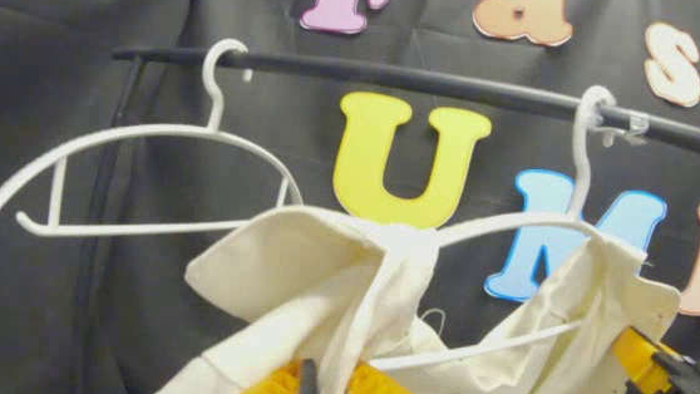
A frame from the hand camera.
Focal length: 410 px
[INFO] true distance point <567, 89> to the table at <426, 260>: Not in this picture
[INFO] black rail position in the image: <471, 93>
